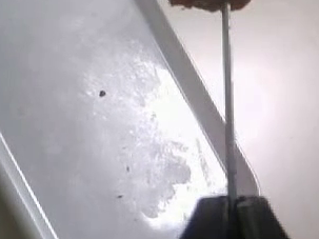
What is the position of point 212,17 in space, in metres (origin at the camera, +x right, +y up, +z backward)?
(0.048, 0.094, -0.471)

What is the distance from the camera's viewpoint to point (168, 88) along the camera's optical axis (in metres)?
0.369

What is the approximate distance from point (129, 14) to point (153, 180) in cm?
12.6

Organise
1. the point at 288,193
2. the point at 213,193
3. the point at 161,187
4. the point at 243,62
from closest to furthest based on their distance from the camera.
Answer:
the point at 161,187 → the point at 213,193 → the point at 288,193 → the point at 243,62

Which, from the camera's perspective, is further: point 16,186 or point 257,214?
point 16,186

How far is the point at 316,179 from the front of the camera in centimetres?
48.7

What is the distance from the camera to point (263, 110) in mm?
467

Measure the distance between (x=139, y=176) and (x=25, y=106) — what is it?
0.078 meters

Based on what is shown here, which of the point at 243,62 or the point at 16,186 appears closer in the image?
the point at 16,186

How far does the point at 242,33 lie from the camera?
0.507m

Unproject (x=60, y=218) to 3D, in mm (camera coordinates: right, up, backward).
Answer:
(-46, -47, -259)

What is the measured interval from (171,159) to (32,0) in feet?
0.418

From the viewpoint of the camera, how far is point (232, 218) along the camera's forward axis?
4.05 inches

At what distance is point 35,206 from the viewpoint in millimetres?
249

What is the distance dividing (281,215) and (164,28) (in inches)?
6.88

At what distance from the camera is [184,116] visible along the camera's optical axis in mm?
369

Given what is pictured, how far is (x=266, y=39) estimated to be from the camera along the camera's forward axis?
1.784 feet
